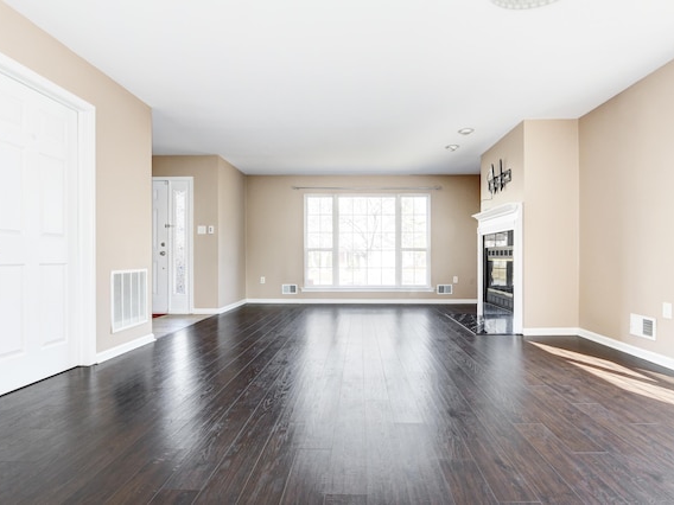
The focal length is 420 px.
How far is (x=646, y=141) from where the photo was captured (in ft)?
11.8

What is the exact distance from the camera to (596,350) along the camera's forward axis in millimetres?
3960

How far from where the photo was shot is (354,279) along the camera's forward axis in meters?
8.13

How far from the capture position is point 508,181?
5.32 metres

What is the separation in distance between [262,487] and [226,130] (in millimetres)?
4512

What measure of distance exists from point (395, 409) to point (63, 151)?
124 inches

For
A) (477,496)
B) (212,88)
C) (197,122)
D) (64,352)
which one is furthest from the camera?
(197,122)

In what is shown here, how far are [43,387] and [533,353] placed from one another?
3931mm

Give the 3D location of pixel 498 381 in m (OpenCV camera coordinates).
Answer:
(1.16, 0.92, 2.97)

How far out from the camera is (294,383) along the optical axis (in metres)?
2.93

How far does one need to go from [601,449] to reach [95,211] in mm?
3789

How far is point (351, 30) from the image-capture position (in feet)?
9.47

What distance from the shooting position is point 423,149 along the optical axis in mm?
6139

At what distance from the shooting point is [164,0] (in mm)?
2574

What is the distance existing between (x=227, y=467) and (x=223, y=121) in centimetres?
403

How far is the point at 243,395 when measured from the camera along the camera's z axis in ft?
8.81

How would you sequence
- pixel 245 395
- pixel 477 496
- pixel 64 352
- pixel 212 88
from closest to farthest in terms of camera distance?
pixel 477 496, pixel 245 395, pixel 64 352, pixel 212 88

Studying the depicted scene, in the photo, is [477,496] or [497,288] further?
[497,288]

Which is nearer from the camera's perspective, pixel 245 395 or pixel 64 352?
pixel 245 395

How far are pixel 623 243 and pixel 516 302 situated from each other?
1.30 metres

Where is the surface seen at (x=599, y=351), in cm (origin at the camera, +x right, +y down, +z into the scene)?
(248, 94, 391)

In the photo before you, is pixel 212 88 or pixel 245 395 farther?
pixel 212 88

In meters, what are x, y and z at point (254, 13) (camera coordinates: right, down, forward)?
(-0.53, -1.55, 2.71)
